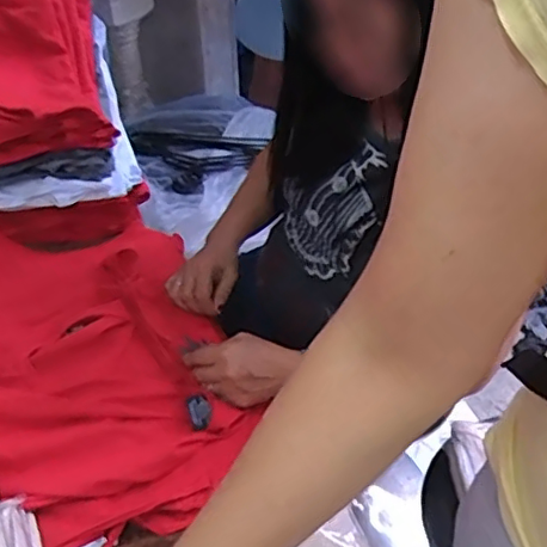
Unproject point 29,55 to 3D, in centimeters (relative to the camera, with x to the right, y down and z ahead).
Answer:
(-41.0, -36.4, 110.7)

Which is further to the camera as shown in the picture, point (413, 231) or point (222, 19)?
point (222, 19)

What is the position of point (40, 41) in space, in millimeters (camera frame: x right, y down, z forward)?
(-399, -395, 1130)

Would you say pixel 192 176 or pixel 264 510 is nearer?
pixel 264 510

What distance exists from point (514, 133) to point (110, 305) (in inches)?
27.68

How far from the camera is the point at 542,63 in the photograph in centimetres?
23.3

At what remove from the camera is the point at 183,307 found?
2.886ft

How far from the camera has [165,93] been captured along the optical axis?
1723mm

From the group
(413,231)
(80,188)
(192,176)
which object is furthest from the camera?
(192,176)

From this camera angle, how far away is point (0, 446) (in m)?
0.678

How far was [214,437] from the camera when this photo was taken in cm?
74.4

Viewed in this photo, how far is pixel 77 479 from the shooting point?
2.214 feet

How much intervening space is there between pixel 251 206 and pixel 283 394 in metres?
0.578

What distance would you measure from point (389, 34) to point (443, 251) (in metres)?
0.453

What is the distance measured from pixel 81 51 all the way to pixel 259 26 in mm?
556

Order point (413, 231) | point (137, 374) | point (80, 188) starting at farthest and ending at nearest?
1. point (80, 188)
2. point (137, 374)
3. point (413, 231)

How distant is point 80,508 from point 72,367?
19.6 centimetres

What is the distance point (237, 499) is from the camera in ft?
1.241

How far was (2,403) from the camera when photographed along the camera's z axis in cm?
71.5

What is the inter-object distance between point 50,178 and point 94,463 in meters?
0.460

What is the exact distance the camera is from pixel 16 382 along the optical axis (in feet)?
2.495

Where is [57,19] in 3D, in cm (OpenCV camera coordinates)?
(-36.3, -42.4, 111.5)

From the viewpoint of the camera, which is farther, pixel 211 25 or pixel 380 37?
pixel 211 25
